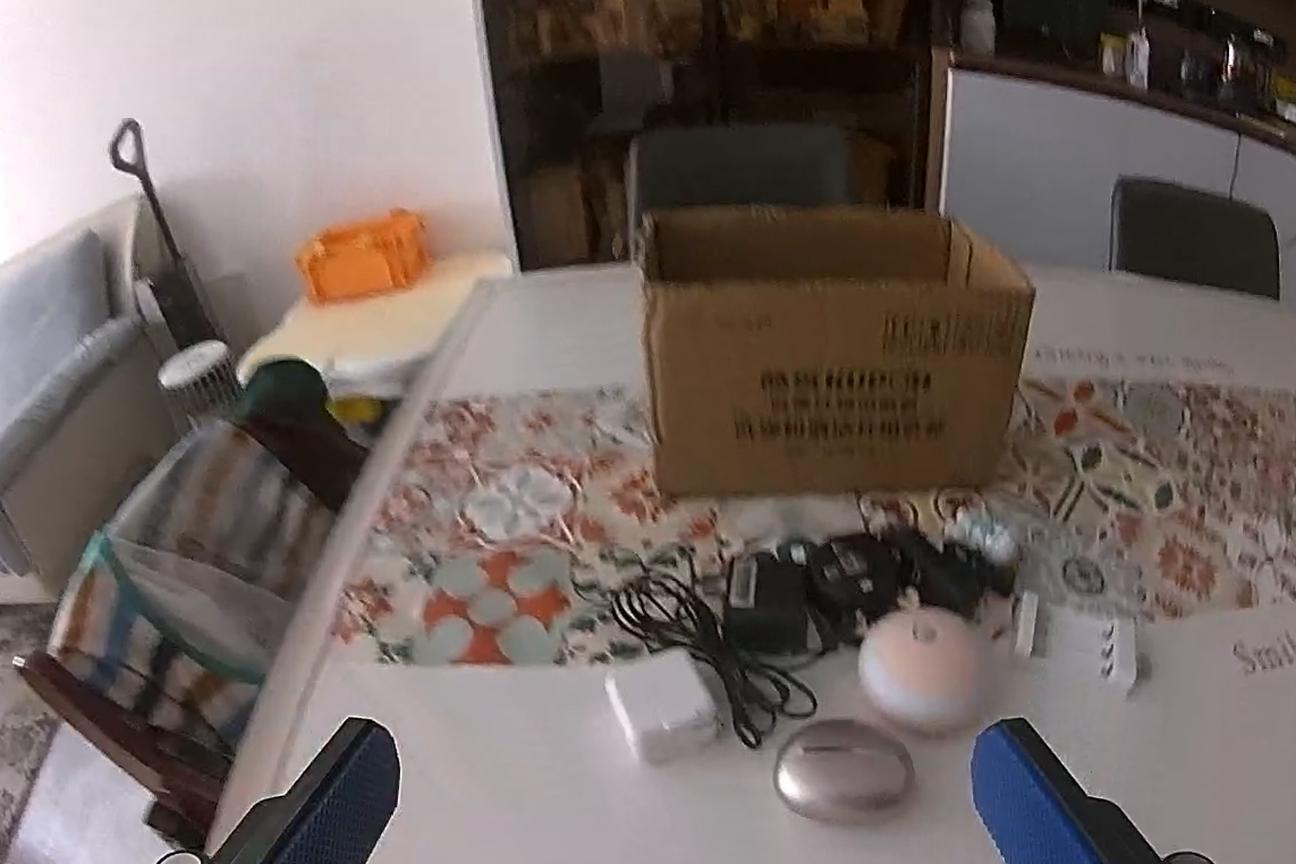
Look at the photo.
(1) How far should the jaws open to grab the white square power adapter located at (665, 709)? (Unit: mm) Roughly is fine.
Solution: 44
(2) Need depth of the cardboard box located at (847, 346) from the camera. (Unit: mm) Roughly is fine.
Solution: 377
